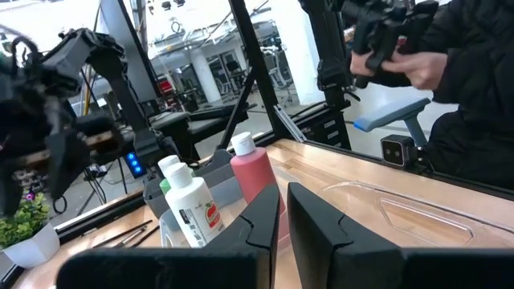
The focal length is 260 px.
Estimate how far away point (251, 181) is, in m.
0.34
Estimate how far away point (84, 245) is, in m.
0.59
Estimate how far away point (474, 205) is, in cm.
32.3
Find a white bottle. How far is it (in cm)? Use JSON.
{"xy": [189, 200], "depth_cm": 30.3}
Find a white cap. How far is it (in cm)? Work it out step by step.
Pixel: (177, 172)
Endpoints: (167, 181), (189, 170)
Size in pixels = sqrt((189 - 167)**2 + (181 - 170)**2) = 25 px
Real size ~ 2.7 cm
Depth = focal length * real size / size in pixels = 260 * 2.7 / 25 = 28.1 cm
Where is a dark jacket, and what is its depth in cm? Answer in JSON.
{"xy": [470, 32], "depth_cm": 54.2}
